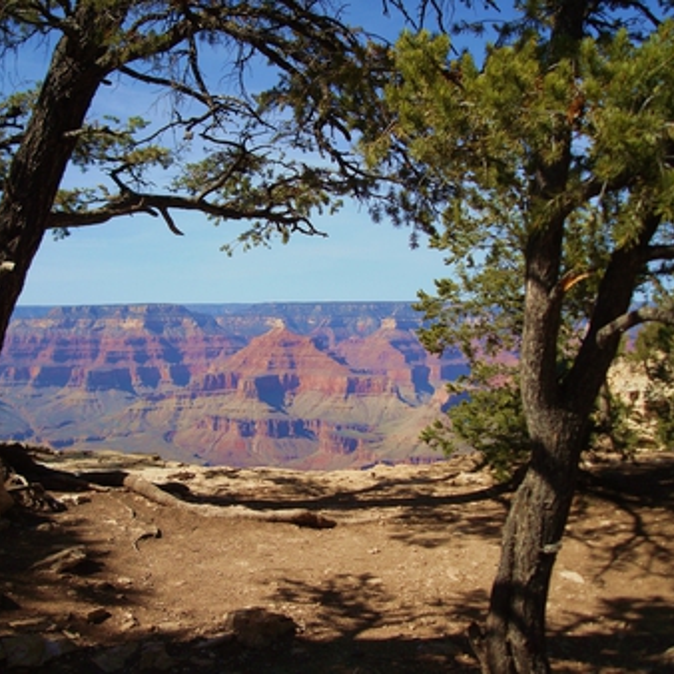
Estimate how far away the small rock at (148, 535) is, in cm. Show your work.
Endpoints: (131, 543), (160, 529)
Physical span ≈ 31.3 cm
Span in pixels = √((160 - 131)² + (543 - 529)²) = 32 px
Focal length ≈ 730 px
Depth = focal length · physical span / span in pixels = 730 · 31.3 / 32 = 714.0 cm
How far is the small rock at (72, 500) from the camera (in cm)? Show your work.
Endpoints: (57, 499), (91, 499)
Physical span ≈ 34.6 cm
Span in pixels = 91 - 57 = 34 px
Depth = focal length · physical span / span in pixels = 730 · 34.6 / 34 = 742.9 cm
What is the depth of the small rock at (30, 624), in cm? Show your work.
Endpoints: (7, 623), (52, 623)
Physical span ≈ 27.4 cm
Span in pixels = 52 - 7 = 45 px
Depth = focal length · physical span / span in pixels = 730 · 27.4 / 45 = 444.5 cm
